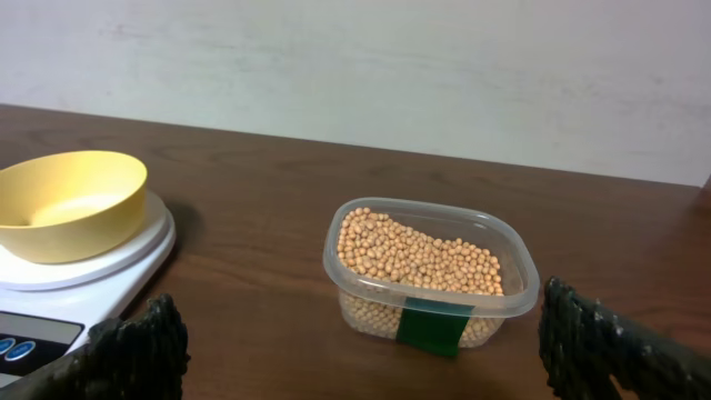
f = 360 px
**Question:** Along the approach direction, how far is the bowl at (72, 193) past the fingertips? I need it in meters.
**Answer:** about 0.231 meters

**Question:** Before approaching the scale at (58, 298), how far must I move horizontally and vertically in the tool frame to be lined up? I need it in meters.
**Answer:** 0.222 meters to the left, 0.109 meters down

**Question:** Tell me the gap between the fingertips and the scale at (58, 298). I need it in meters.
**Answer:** about 0.285 meters

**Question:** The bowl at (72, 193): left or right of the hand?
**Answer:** left

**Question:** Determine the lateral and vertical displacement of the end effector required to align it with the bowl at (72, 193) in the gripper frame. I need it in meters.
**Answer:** 0.263 meters to the left, 0.064 meters down

